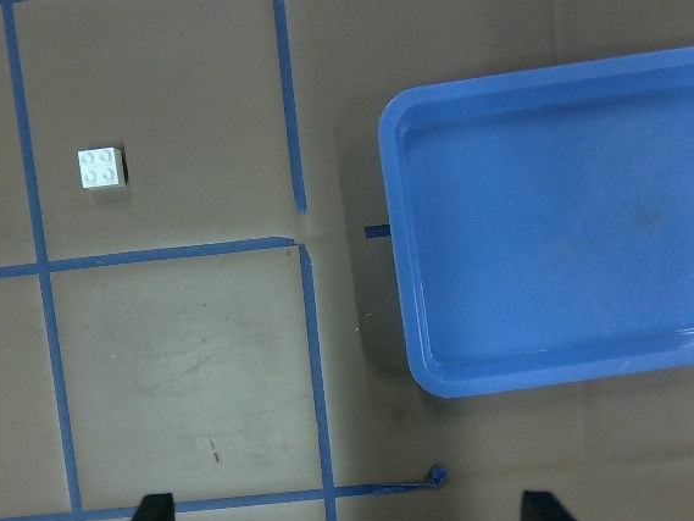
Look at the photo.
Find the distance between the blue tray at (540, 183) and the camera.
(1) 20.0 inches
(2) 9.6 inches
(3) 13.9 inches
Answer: 1
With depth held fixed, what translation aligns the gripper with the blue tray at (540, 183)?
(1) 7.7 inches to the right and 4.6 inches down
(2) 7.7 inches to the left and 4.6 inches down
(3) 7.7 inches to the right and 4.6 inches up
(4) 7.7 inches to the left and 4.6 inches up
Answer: 3
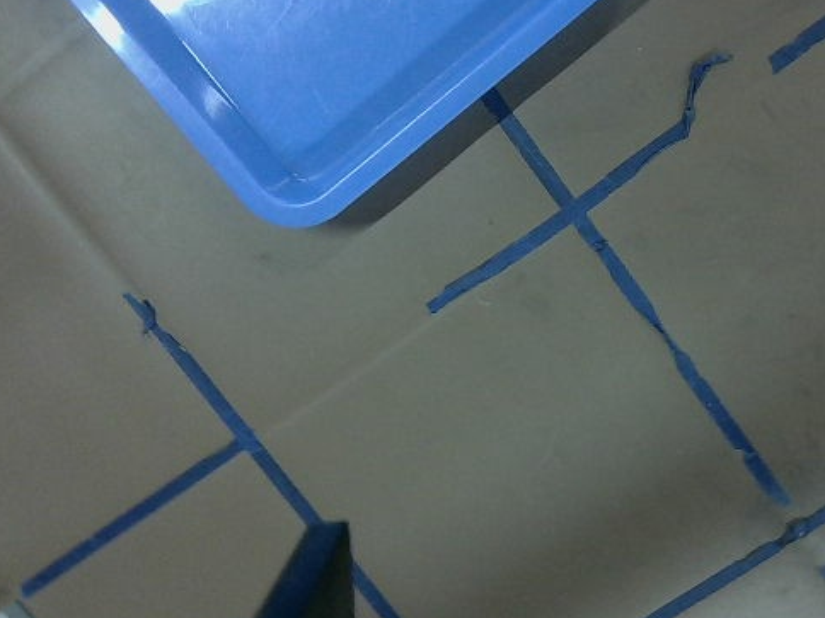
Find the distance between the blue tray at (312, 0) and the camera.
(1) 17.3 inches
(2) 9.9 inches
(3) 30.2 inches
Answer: 1
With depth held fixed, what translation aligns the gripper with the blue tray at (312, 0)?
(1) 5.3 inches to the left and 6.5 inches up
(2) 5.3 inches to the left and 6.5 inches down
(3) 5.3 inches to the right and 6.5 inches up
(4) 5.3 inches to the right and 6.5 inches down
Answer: 1
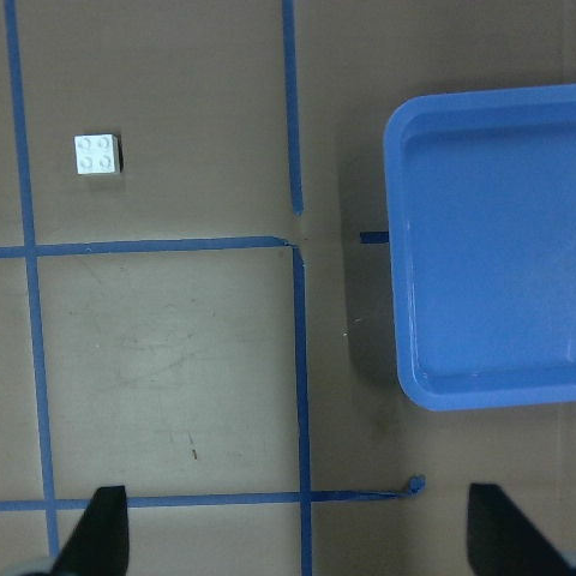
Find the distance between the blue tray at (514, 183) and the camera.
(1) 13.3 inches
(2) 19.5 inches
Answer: 2
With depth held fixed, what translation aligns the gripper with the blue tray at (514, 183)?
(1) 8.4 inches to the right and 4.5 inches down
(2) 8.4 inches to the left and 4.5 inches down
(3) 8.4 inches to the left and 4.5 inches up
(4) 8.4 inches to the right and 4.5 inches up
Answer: 4
